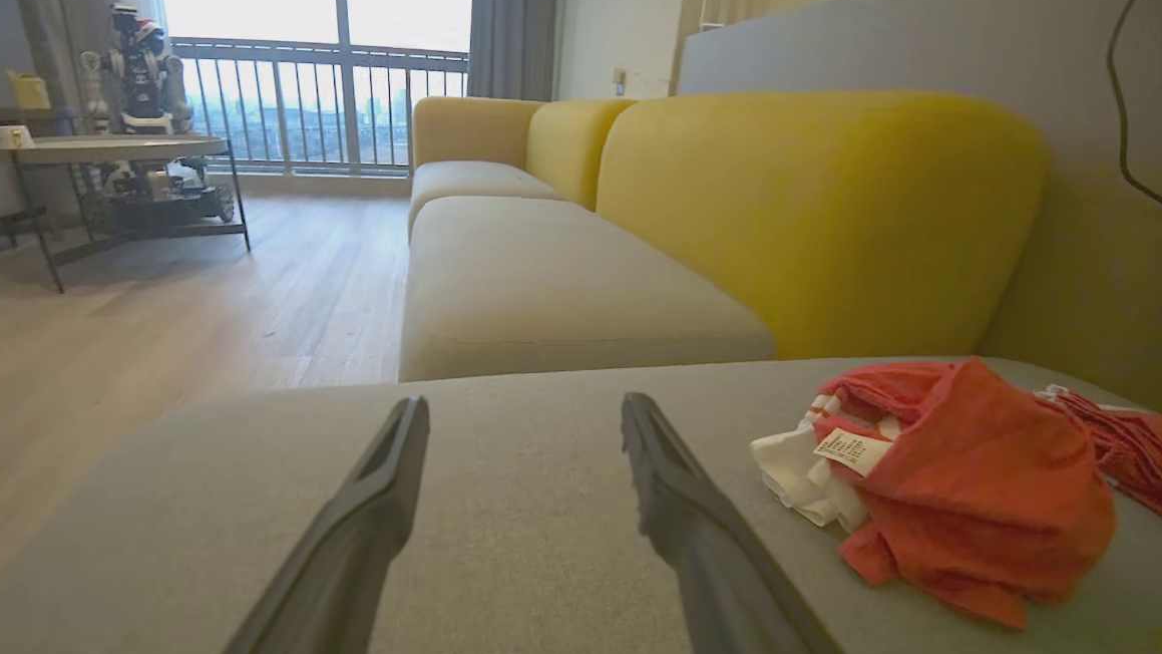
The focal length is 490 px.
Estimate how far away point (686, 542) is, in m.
0.07
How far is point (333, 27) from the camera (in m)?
3.30
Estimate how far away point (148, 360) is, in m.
1.24
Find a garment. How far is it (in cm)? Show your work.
Location: (962, 486)
Opposite edges: (927, 592), (993, 374)
Size in the image = sqrt((993 - 927)^2 + (592 - 374)^2) = 228 px
Actual size: about 12.7 cm
Depth = focal length * actual size / size in the image = 490 * 12.7 / 228 = 27.3 cm
